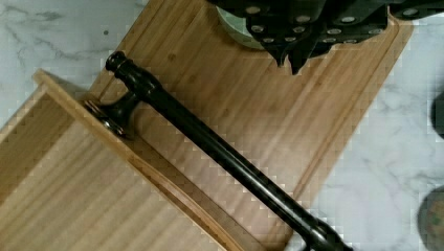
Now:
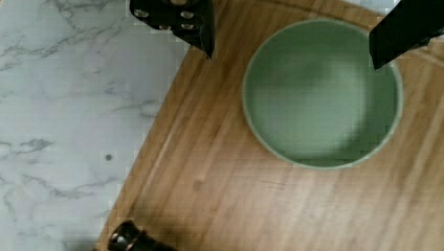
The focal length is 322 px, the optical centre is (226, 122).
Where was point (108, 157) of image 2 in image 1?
[105, 32]
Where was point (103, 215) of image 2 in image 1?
[95, 73]
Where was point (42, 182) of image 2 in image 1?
[50, 45]
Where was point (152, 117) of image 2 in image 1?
[143, 7]
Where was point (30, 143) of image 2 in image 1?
[44, 14]
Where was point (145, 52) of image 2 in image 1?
out of view
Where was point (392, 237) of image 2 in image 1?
[301, 105]
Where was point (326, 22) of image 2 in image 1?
out of view
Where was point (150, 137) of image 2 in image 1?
[140, 17]
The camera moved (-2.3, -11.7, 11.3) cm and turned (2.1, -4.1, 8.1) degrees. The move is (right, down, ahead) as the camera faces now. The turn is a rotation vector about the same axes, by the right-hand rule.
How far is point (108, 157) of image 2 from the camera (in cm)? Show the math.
Match in image 1: (105, 32)
Lens distortion: small
With the camera's turn undone = (105, 32) rotated by (-2.1, 4.1, -8.1) degrees = (121, 62)
Disparity in y = 62 - 157 = -95 px
Pixels from centre = 62 - 122 = -60 px
Depth = (focal length * move down - pixels from centre * move ahead) / disparity = (322 * (-11.7) - (-60) * 11.3) / (-95) = (-3767.4 - (-678)) / (-95) = -3089.4 / (-95) = 32.5 cm
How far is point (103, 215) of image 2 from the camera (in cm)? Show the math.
Match in image 1: (95, 73)
Lens distortion: small
With the camera's turn undone = (95, 73) rotated by (-2.1, 4.1, -8.1) degrees = (117, 103)
Disparity in y = 103 - 215 = -112 px
Pixels from centre = 103 - 122 = -19 px
Depth = (focal length * move down - pixels from centre * move ahead) / disparity = (322 * (-11.7) - (-19) * 11.3) / (-112) = (-3767.4 - (-214.7)) / (-112) = -3552.7 / (-112) = 31.7 cm
